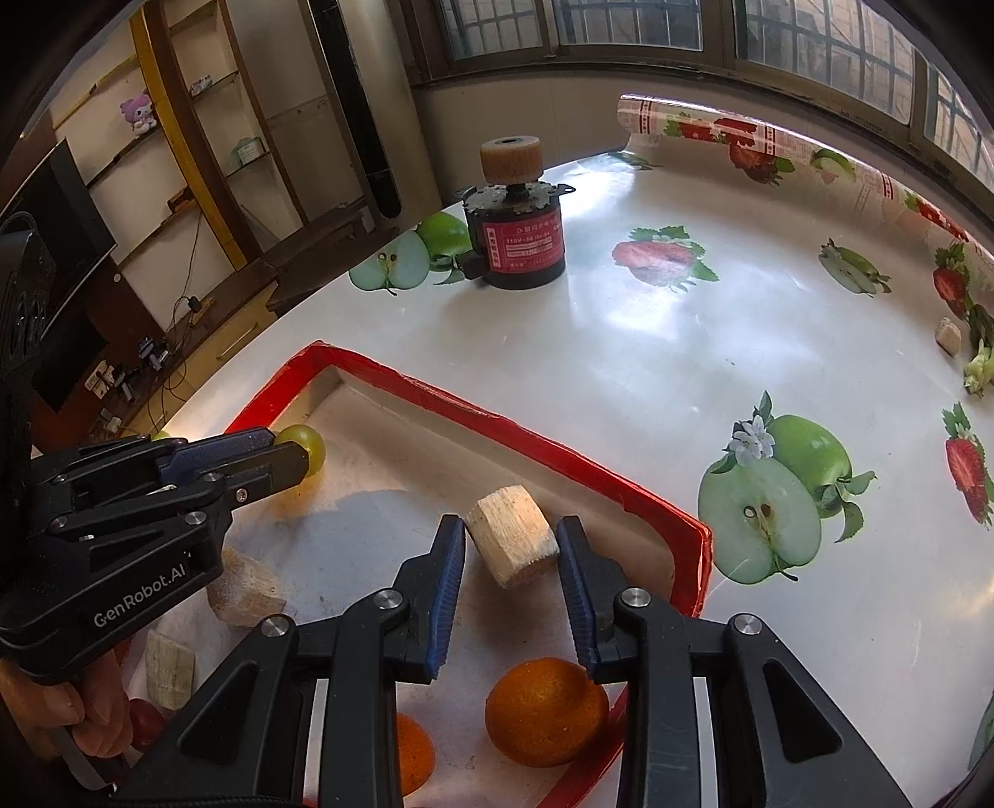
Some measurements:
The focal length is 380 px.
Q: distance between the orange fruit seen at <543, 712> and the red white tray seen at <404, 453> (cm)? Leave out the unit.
12.0
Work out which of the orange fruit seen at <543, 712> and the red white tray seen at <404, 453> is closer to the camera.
orange fruit
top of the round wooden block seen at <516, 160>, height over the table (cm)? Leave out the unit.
8.9
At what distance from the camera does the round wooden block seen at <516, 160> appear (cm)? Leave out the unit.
16.3
